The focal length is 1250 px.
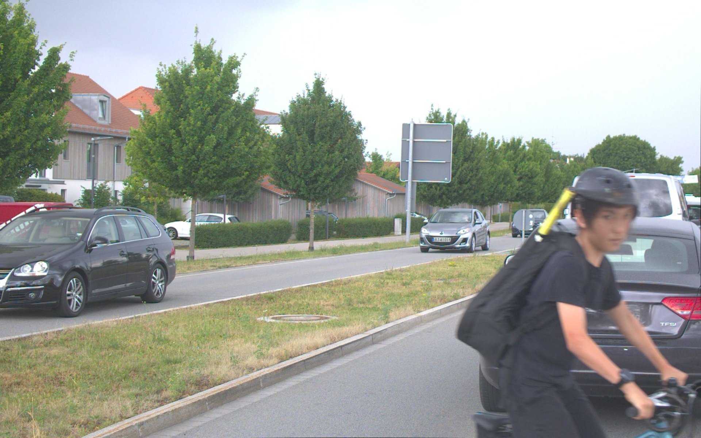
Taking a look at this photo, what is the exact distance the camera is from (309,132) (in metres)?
50.3

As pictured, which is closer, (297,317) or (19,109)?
(297,317)

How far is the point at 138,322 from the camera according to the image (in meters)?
14.7

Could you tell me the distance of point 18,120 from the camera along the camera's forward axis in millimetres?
26290

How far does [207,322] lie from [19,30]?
14.7 meters

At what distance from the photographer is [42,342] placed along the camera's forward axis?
1236 cm

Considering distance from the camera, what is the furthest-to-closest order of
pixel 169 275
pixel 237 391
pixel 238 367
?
pixel 169 275 > pixel 238 367 > pixel 237 391

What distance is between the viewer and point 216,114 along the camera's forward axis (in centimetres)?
3819

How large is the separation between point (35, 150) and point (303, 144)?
77.2ft

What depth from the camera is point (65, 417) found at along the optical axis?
27.6ft

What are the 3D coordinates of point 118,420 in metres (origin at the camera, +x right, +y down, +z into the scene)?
(-1.53, 1.36, 8.30)

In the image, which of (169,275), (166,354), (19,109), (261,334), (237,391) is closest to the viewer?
(237,391)

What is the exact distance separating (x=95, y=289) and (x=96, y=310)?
43 centimetres

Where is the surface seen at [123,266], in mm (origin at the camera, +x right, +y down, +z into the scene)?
(-3182, 729, 17686)

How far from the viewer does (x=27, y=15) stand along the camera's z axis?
2801cm

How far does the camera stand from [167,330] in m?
13.9

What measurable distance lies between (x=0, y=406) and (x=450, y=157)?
52290 millimetres

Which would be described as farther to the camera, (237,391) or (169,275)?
(169,275)

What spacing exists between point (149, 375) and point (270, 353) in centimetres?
124

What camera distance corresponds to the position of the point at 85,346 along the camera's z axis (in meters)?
12.1

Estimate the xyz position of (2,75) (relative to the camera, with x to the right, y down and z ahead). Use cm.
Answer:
(-732, -293, 2650)

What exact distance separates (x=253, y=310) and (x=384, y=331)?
350 centimetres

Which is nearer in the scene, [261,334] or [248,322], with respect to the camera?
[261,334]
